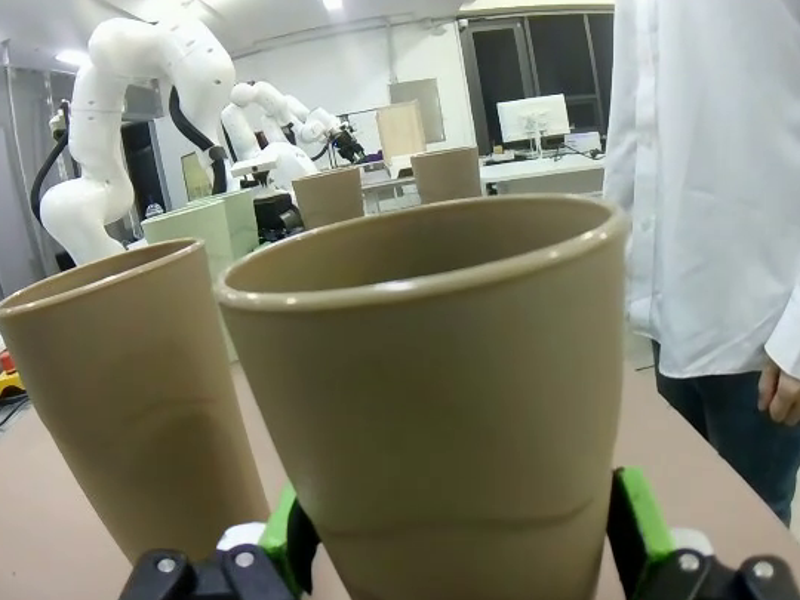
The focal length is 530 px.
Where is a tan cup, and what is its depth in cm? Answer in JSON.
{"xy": [422, 405], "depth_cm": 6.9}
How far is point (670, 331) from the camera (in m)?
0.546
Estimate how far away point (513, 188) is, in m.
1.860
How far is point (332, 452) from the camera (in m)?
0.076
